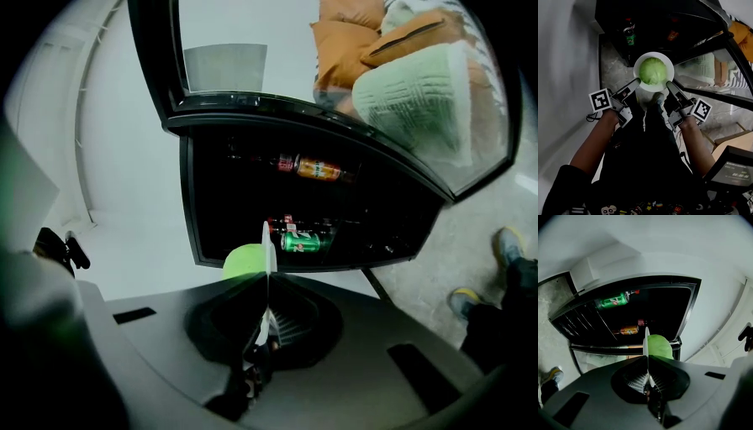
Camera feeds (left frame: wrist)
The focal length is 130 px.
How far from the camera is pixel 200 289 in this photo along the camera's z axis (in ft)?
0.20
